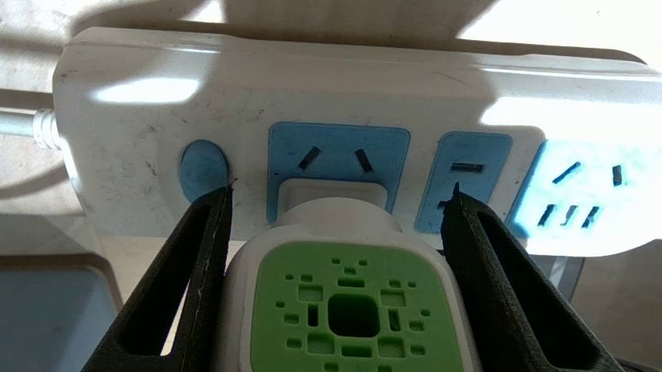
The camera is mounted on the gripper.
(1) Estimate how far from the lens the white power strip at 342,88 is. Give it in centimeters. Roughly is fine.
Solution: ~11 cm
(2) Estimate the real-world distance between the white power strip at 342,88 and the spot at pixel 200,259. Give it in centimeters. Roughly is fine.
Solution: ~5 cm
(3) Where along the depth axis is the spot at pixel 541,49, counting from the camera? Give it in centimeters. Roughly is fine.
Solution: ~16 cm
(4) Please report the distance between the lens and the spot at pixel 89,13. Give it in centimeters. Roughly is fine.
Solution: ~14 cm
